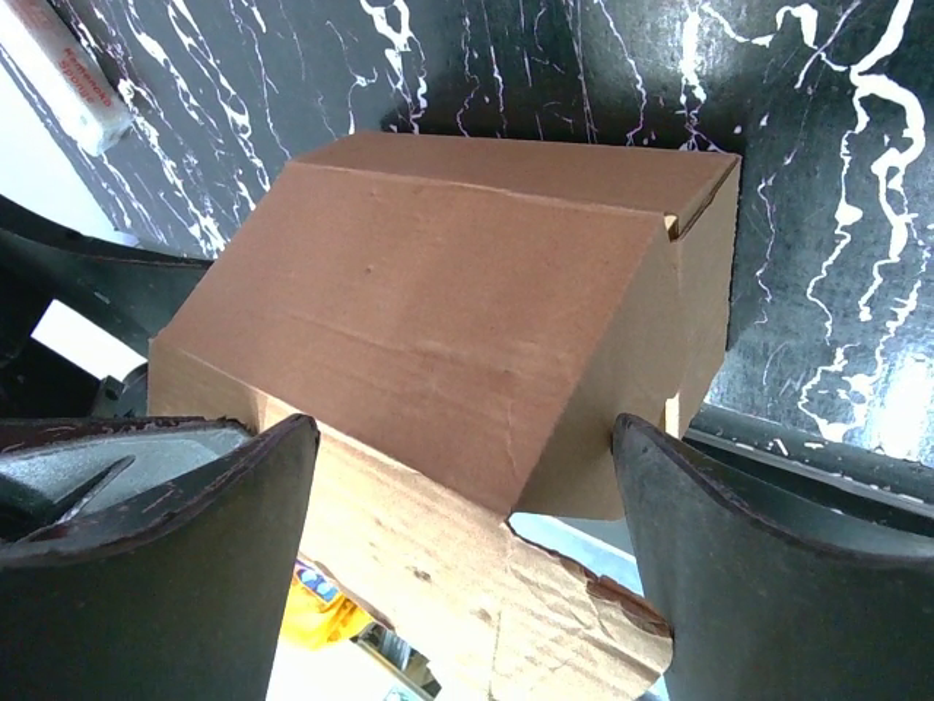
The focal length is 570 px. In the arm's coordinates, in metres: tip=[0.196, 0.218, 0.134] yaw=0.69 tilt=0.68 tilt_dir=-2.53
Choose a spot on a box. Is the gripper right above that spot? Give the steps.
Box: pixel (461, 300)
Where the gripper would land: (465, 431)
Gap right in the picture ~ -0.024 m
Gap up in the picture ~ 0.012 m
Picture right, in the arm's axes = (cos(yaw), sin(yaw)) = (cos(0.69), sin(0.69)) = (0.771, 0.637)
Picture up, in the arm's axes = (-sin(yaw), cos(yaw)) = (-0.637, 0.771)
Move = gap right * picture right + gap up * picture up = -0.024 * (0.771, 0.637) + 0.012 * (-0.637, 0.771) = (-0.026, -0.006) m
New position = tip + move = (0.196, 0.218) + (-0.026, -0.006) = (0.170, 0.212) m
Distance to move = sqrt((-0.026)**2 + (-0.006)**2) = 0.027 m
Lined up (within 0.02 m)? 0.027 >= 0.02, so no
